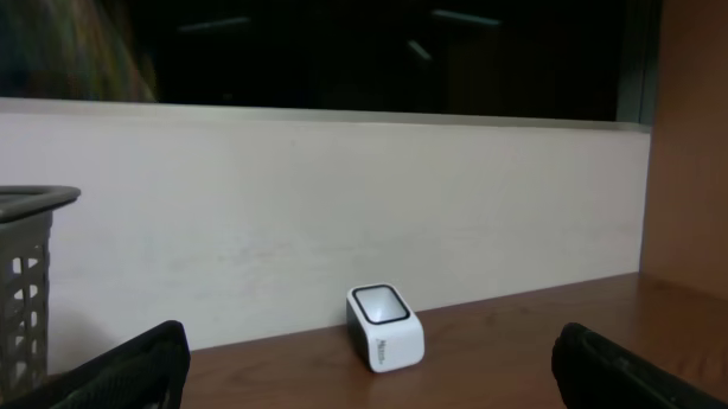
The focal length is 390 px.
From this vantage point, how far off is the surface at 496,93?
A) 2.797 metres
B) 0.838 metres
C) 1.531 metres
B
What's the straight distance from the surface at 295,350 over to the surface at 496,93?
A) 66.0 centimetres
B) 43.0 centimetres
A
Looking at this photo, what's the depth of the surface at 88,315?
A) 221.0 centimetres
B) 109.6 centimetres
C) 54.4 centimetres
C
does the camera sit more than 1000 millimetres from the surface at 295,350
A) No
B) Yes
A
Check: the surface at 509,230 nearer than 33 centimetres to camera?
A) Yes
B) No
B
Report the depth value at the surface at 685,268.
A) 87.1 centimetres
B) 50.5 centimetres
A
